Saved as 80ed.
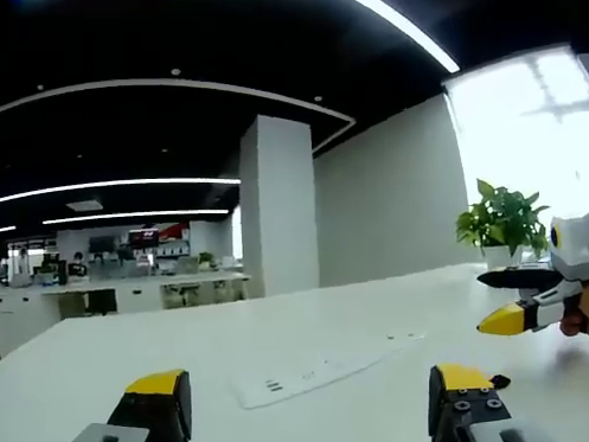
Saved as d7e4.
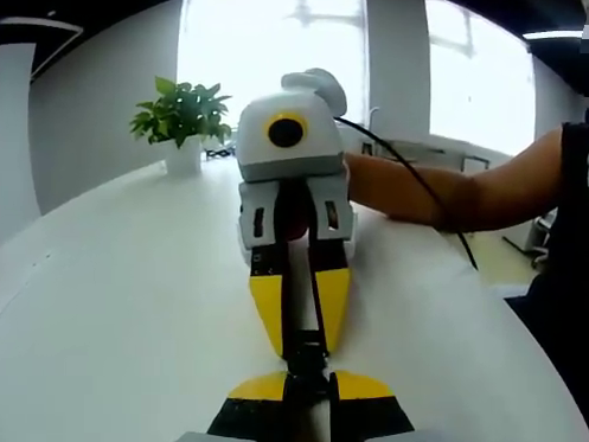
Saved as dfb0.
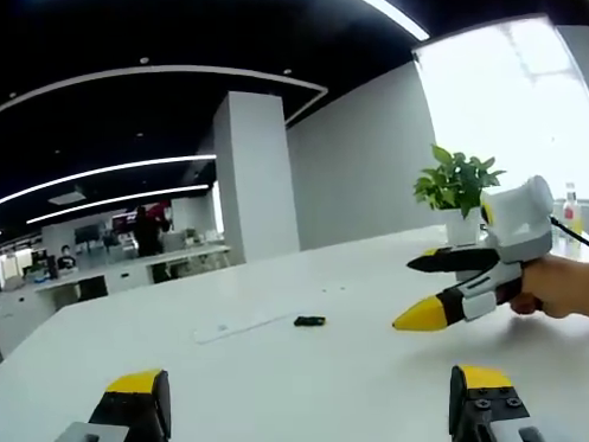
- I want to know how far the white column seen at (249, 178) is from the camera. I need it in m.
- about 2.664 m
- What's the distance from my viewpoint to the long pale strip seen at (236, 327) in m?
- about 0.331 m
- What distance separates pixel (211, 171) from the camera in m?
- about 4.887 m
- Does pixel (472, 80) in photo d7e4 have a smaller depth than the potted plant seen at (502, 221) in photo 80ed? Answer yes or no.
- no
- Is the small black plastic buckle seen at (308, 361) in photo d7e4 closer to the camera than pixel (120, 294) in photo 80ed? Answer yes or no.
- yes
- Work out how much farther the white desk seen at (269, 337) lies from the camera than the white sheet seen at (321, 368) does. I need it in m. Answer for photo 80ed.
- about 0.136 m
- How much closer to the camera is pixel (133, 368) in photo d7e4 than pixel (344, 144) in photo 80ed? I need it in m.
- 3.550 m
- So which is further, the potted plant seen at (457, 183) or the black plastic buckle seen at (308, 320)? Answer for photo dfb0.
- the potted plant
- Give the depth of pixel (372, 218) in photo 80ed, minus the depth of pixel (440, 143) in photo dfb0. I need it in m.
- 0.936 m
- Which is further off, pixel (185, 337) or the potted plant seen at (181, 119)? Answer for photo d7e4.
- the potted plant seen at (181, 119)
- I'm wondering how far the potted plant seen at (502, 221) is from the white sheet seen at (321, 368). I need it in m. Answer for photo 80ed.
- about 0.725 m
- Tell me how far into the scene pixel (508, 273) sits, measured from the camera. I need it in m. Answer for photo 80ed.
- about 0.223 m
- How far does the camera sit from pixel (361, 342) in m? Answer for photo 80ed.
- about 0.330 m
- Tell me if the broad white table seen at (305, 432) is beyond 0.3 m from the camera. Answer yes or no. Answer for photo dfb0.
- no
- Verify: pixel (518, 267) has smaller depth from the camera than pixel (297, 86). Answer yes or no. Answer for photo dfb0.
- yes
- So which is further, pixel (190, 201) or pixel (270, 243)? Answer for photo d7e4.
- pixel (190, 201)
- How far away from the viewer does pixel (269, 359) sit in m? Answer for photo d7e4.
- about 0.130 m
